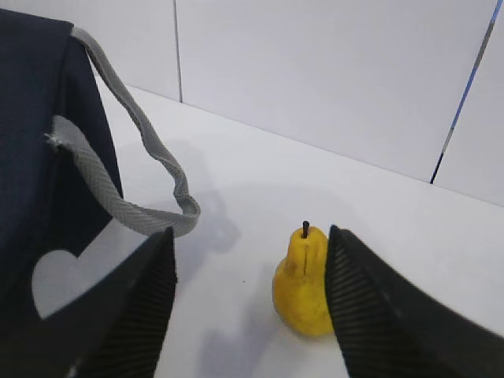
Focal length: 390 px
1. Check whether the pear lies right of the TCP. (yes/no)
yes
2. how far do the fingers have to go forward to get to the pear
A rough figure will do. Don't use digits.
one hundred twenty millimetres
